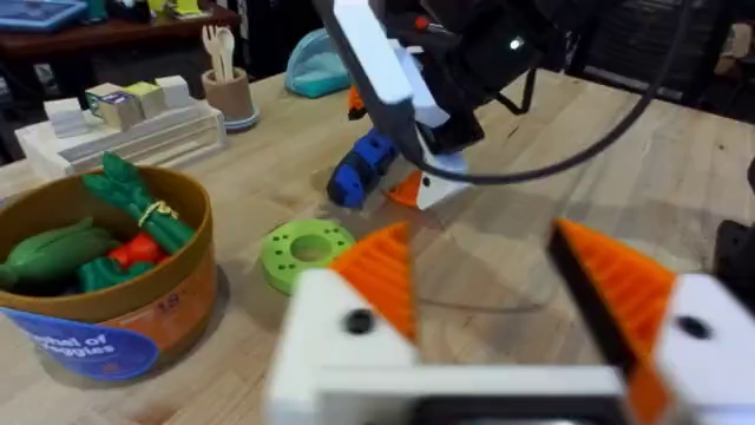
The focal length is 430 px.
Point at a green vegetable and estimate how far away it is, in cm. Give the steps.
Pixel: (51, 254)
Edges: (44, 232), (63, 276)
Apparent span = √((63 - 44)² + (276 - 232)²) = 48 px
Actual span ≈ 3.3 cm
Depth = focal length · actual span / apparent span = 430 · 3.3 / 48 = 29.6 cm
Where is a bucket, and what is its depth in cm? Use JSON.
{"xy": [113, 331], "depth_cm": 25.5}
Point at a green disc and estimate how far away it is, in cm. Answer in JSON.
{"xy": [302, 246], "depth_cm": 40.7}
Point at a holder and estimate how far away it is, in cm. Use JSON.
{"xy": [229, 95], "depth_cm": 56.6}
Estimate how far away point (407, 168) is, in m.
0.549
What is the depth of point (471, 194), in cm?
51.5
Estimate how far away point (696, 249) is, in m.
0.460
